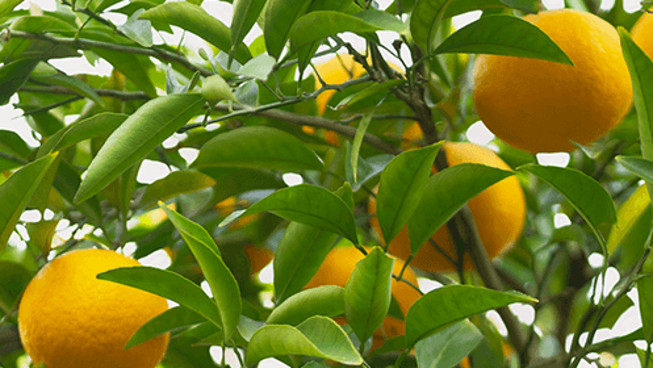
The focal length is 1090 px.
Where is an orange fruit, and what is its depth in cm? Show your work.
Position in the image: (556, 87)
Edges: (484, 122), (622, 54)
Span in pixels = √((622 - 484)² + (122 - 54)²) = 154 px
Actual span ≈ 7.9 cm
Depth = focal length · actual span / span in pixels = 1090 · 7.9 / 154 = 55.9 cm
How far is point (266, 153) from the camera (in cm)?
58.2
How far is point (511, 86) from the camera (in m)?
0.56
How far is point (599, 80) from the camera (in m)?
0.56
